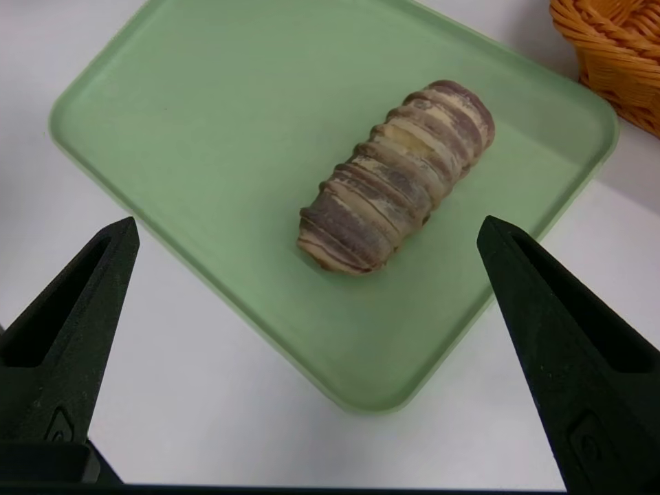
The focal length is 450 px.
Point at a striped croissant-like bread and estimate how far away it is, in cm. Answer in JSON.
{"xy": [385, 190], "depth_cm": 27.4}
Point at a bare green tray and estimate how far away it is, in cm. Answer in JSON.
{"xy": [229, 98], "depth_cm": 37.0}
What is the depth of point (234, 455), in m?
0.299
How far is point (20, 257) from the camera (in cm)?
38.0
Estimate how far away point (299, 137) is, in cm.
34.6
